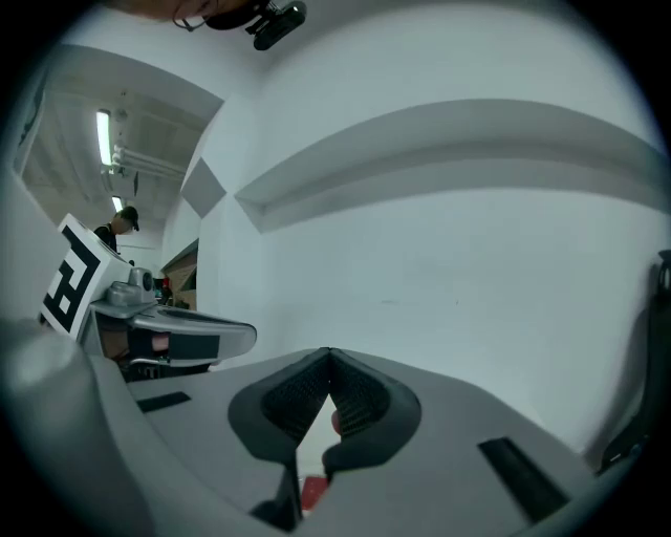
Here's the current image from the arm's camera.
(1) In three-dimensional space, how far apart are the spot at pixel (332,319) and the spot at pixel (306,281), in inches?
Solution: 6.2 in
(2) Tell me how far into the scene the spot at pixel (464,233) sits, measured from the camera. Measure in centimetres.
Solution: 31.2 cm
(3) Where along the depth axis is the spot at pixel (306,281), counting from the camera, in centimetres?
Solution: 53.9 cm
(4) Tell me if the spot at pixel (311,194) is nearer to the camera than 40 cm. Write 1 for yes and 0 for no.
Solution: 0
